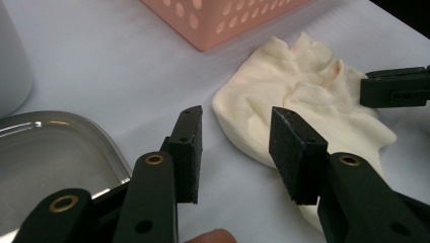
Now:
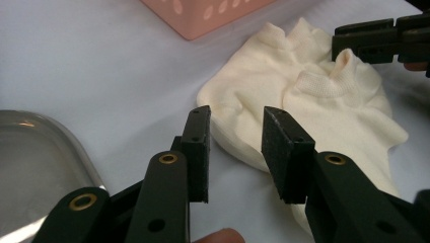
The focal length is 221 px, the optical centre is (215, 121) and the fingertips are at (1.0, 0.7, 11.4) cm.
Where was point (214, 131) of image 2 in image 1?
[229, 131]
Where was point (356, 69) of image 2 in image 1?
[347, 78]
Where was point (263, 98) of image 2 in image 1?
[270, 104]
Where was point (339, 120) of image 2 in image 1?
[333, 126]
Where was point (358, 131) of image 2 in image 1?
[351, 134]
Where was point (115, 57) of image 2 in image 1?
[136, 65]
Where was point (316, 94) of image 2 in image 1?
[312, 102]
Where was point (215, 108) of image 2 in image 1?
[229, 111]
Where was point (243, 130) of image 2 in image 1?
[254, 131]
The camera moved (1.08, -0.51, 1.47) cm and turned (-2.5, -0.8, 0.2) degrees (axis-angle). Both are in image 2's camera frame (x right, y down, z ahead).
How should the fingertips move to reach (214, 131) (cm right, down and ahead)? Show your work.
Same point in image 1: (229, 131)
Lens distortion: small
Without the rotation = (229, 131) rotated by (2.5, 0.8, -0.2) degrees = (232, 121)
Shift in x = 232 - 214 = 18 px
Pixels from centre = 232 - 215 = 17 px
Depth = (focal length * move right - pixels from centre * move ahead) / shift = (221 * 1.08 - 17 * 1.47) / 18 = (238.68 - 24.99) / 18 = 213.69 / 18 = 11.9 cm
Right of the camera = (x - centre x) * depth / focal length = (214 - 215) * 11.9 / 221 = -0.1 cm
Down from the camera = (y - centre y) * depth / focal length = (131 - 121) * 11.9 / 221 = 0.5 cm
Offset = (right, down, depth) - fingertips = (-0.1, 0.5, 11.9) - (1.0, 0.7, 11.4) = (-1.1, -0.2, 0.5) cm
Between the fingers? maybe
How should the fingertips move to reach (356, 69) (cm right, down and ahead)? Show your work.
Same point in image 1: (347, 78)
Lens distortion: small
Without the rotation = (347, 78) rotated by (2.5, 0.8, -0.2) degrees = (352, 67)
Shift in x = 352 - 356 = -4 px, too small to triangulate
Depth by eye ~ 15.0 cm
Right of the camera = (x - centre x) * depth / focal length = (356 - 215) * 15.0 / 221 = 9.6 cm
Down from the camera = (y - centre y) * depth / focal length = (69 - 121) * 15.0 / 221 = -3.5 cm
Offset = (right, down, depth) - fingertips = (9.6, -3.5, 15.0) - (1.0, 0.7, 11.4) = (8.6, -4.2, 3.6) cm
Between the fingers? no
